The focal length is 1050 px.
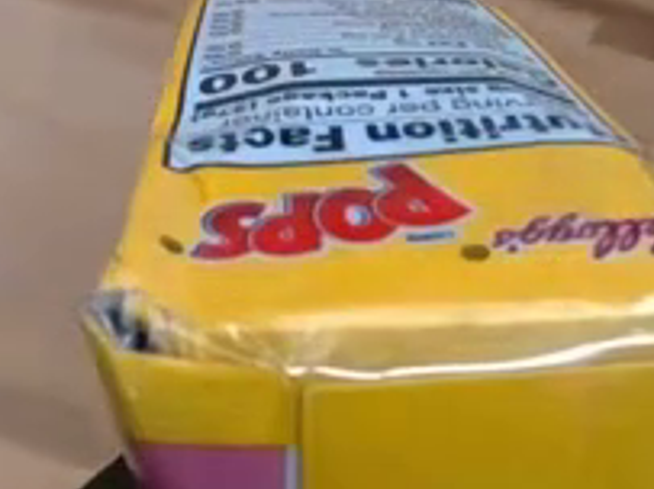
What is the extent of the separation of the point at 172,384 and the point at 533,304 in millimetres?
20

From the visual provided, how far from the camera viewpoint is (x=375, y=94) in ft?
0.286

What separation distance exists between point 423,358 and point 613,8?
0.154 m

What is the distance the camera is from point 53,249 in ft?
0.672

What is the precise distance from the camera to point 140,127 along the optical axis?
20.1 cm

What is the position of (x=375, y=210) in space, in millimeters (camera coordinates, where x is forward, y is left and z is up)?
(68, -3, 2)

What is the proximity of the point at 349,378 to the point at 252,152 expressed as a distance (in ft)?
0.084

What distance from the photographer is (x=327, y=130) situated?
0.264ft

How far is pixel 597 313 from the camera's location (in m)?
0.057

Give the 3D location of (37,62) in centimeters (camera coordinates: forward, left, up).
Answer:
(20.2, 5.7, 3.6)

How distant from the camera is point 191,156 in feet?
0.252

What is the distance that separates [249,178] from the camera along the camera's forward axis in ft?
0.239

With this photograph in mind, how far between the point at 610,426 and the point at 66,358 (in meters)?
0.164

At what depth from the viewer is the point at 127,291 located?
0.060 m

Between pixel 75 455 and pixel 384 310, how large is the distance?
165mm

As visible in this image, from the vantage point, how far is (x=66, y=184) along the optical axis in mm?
204

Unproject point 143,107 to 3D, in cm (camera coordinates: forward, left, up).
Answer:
(20.1, 3.6, 2.7)
